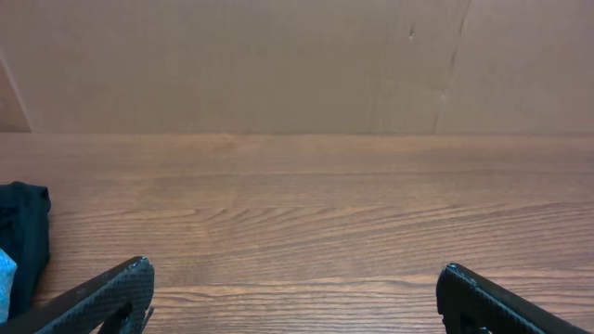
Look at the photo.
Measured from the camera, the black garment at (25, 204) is 0.297 meters away.
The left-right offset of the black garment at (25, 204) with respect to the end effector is 0.271 meters to the left.
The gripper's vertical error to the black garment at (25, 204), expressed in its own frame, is 0.091 meters down.
